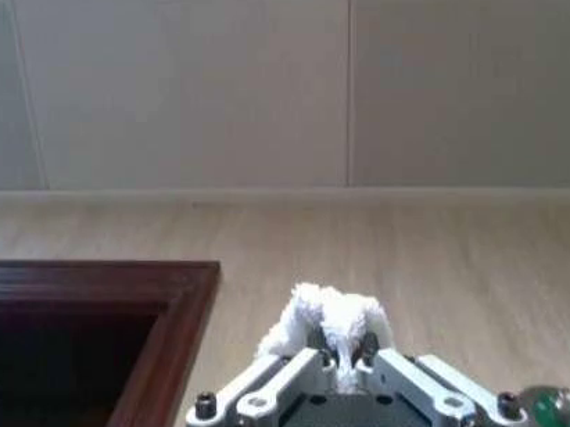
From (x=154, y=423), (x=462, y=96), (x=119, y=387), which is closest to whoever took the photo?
(x=154, y=423)

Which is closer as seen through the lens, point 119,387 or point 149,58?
point 119,387

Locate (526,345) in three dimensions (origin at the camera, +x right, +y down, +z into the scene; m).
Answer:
(0.310, 0.128, 0.561)

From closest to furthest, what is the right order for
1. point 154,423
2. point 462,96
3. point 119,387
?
point 154,423
point 119,387
point 462,96

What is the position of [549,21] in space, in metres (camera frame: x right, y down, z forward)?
(0.461, -0.251, 0.743)

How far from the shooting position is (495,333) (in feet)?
1.90

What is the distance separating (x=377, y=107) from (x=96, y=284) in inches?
20.37

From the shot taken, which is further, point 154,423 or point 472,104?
point 472,104

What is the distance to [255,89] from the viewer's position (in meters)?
0.83

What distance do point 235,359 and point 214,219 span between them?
0.31m

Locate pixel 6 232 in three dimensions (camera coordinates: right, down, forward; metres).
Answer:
(-0.507, 0.025, 0.858)

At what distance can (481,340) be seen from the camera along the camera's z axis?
57.1 centimetres

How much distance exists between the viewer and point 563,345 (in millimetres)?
554

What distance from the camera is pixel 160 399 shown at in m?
0.51

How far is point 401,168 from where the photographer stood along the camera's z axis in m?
0.85

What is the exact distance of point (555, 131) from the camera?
2.615 ft

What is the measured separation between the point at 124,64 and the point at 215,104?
0.17m

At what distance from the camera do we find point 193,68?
83.4 cm

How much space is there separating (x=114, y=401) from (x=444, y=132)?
0.64 meters

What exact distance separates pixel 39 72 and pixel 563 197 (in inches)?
39.62

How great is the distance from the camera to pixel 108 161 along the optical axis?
35.56 inches

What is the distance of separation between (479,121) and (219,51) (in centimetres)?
48.5

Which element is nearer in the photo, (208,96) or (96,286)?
(96,286)
